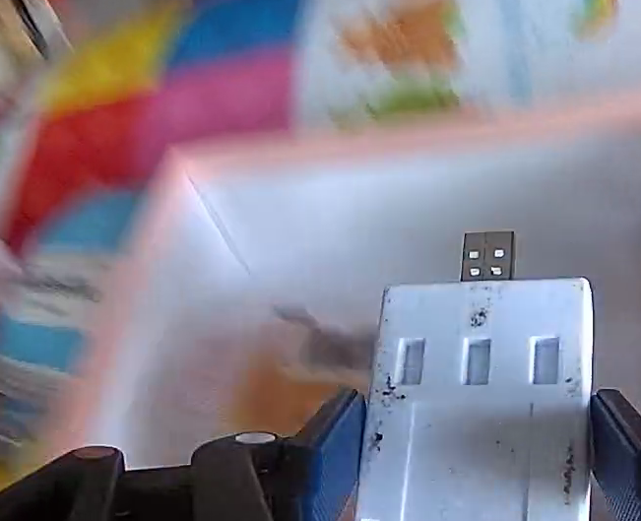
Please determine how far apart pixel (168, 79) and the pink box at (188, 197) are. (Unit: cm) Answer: 17.8
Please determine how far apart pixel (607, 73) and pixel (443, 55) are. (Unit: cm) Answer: 8.1
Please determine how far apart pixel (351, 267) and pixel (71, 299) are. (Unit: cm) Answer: 11.0
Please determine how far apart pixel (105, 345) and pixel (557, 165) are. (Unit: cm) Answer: 15.5
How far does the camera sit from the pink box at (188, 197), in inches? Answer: 10.3
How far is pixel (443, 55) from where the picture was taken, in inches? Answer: 13.5
